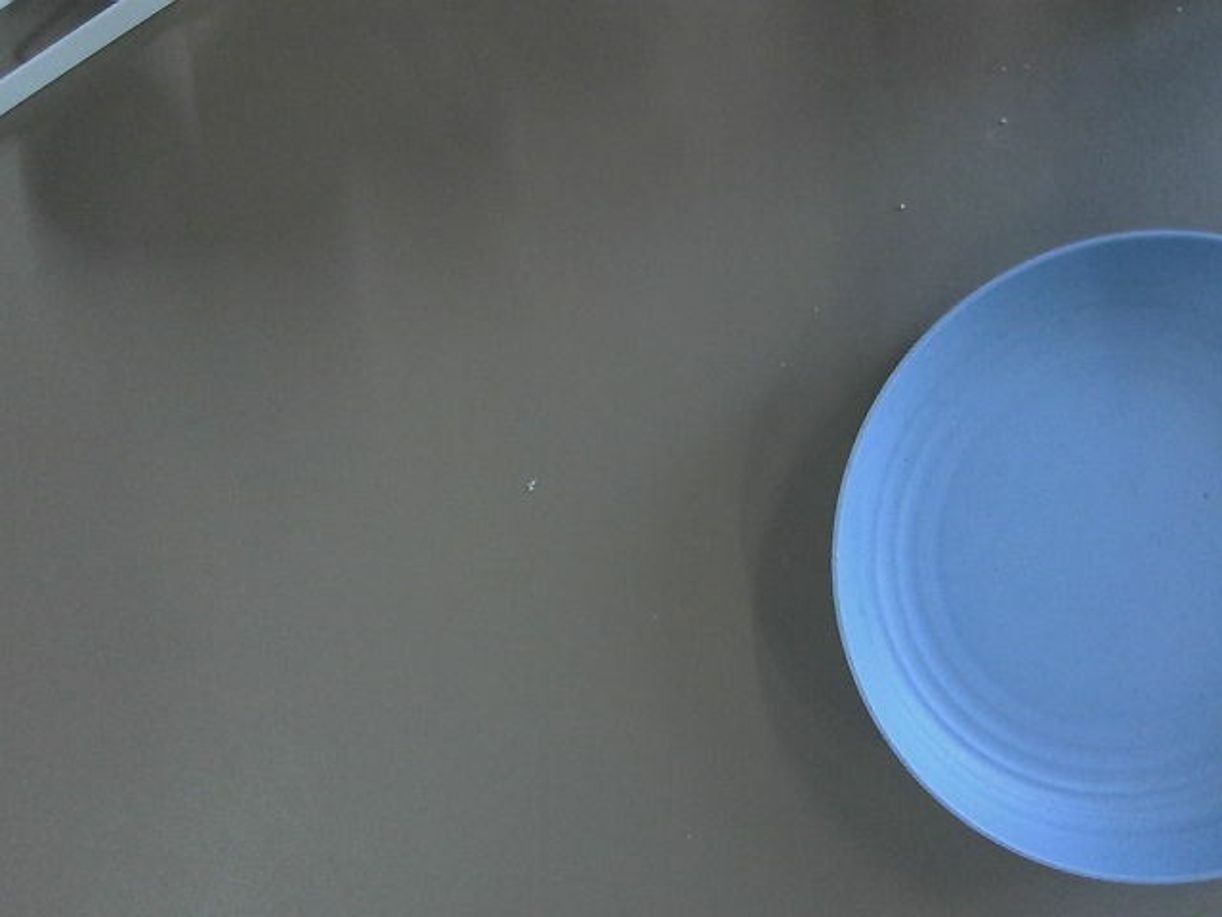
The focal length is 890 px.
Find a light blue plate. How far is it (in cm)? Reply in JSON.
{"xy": [1028, 549], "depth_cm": 32.7}
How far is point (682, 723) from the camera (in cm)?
34.1
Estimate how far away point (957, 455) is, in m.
0.327
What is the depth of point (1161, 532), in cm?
32.6
